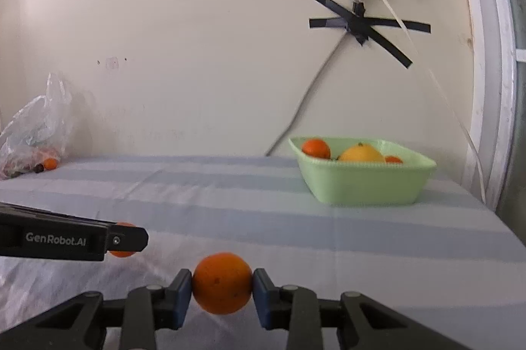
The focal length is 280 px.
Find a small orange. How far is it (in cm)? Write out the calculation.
Location: (222, 284)
Opposite edges: (222, 252), (222, 314)
Apparent size = 314 − 252 = 62 px
Real size ≈ 3.1 cm
Distance = focal length × real size / apparent size = 280 × 3.1 / 62 = 14.0 cm
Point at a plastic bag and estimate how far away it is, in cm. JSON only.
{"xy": [37, 135], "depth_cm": 55.6}
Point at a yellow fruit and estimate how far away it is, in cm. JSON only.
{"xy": [361, 152], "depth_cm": 29.0}
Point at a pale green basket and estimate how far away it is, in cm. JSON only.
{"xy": [336, 183], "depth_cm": 27.8}
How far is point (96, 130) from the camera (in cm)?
61.9
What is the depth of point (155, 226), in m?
0.28
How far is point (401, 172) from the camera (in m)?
0.26
